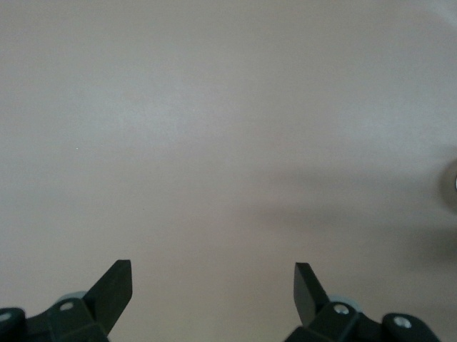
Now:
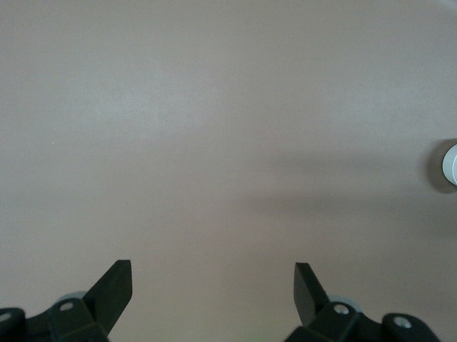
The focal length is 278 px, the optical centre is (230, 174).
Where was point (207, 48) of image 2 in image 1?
[227, 63]
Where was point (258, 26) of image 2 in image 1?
[277, 43]
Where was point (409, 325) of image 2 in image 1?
on the gripper
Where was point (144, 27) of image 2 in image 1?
[168, 42]
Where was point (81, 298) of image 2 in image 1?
on the gripper
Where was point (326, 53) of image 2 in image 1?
[342, 70]
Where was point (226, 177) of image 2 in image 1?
[240, 187]
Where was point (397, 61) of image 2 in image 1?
[411, 80]
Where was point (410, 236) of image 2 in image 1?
[423, 252]
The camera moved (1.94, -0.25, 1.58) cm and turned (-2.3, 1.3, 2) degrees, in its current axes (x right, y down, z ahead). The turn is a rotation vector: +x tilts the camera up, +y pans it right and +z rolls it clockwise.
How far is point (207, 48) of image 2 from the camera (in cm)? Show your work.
Same point in image 1: (227, 63)
Lens distortion: small
With the camera's turn undone = (227, 63) rotated by (2.3, -1.3, -2) degrees = (216, 50)
Disparity in x = 216 - 207 = 9 px, too small to triangulate
Depth by eye ≈ 57.2 cm
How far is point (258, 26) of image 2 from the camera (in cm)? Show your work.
Same point in image 1: (277, 43)
Lens distortion: small
With the camera's turn undone = (277, 43) rotated by (2.3, -1.3, -2) degrees = (267, 28)
Disparity in x = 267 - 258 = 9 px, too small to triangulate
Depth by eye ≈ 56.5 cm
